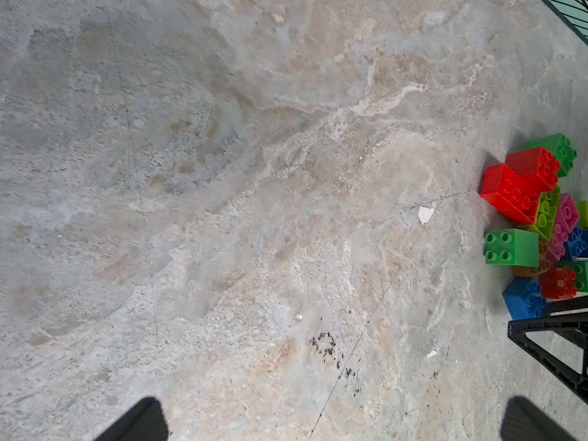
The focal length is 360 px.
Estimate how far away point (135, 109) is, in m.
0.203
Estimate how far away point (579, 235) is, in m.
0.417
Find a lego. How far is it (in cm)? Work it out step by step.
Location: (535, 164)
Opposite edges: (522, 180), (549, 152)
Span in pixels = sqrt((549 - 522)^2 + (180 - 152)^2) = 39 px
Actual span ≈ 3.8 cm
Distance = focal length * actual span / span in pixels = 360 * 3.8 / 39 = 35.1 cm
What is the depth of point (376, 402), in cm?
27.0
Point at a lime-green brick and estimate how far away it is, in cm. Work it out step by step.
Location: (511, 246)
Opposite edges: (485, 245), (537, 248)
Span in pixels = sqrt((537 - 485)^2 + (248 - 245)^2) = 52 px
Actual span ≈ 5.1 cm
Distance = focal length * actual span / span in pixels = 360 * 5.1 / 52 = 35.3 cm
